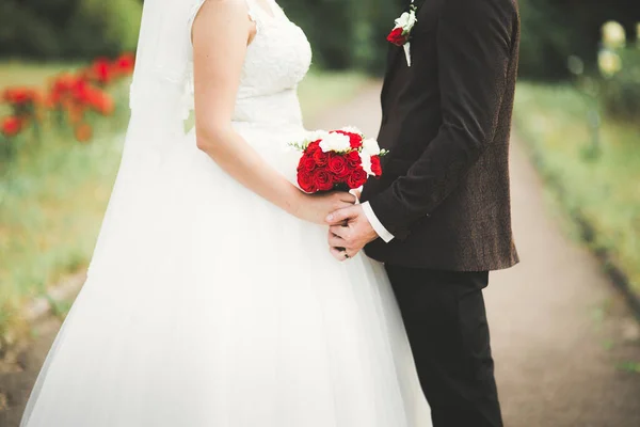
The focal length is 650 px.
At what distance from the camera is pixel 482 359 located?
7.77 ft

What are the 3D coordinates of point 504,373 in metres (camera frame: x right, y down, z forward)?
(1.13, 0.98, 4.02)

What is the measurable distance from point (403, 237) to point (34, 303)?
125 inches

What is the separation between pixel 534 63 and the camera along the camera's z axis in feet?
80.8

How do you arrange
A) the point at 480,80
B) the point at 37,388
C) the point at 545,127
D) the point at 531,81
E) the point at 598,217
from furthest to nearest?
1. the point at 531,81
2. the point at 545,127
3. the point at 598,217
4. the point at 37,388
5. the point at 480,80

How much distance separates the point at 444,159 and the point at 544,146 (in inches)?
323

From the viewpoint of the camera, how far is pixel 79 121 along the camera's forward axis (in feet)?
26.2

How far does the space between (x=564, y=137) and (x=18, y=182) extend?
7815mm

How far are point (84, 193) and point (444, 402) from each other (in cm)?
528

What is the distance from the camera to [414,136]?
230 cm

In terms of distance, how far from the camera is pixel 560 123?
11.4 metres

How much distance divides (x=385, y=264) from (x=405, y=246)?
10.1 inches

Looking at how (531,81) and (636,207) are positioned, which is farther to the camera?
(531,81)

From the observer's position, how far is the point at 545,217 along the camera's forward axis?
7258 mm

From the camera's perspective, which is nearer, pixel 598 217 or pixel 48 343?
pixel 48 343

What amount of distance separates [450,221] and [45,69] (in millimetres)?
16231

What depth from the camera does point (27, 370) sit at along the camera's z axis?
377cm

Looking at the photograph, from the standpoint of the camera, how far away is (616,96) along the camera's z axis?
10602 mm

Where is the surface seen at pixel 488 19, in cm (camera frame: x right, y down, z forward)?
(53, -61, 205)

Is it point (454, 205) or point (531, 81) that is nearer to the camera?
point (454, 205)

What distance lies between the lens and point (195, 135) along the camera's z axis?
8.11 ft

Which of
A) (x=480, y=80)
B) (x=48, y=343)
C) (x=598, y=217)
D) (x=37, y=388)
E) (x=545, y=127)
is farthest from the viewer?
(x=545, y=127)

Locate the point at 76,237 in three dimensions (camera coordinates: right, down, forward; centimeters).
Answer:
(-206, 20, 552)
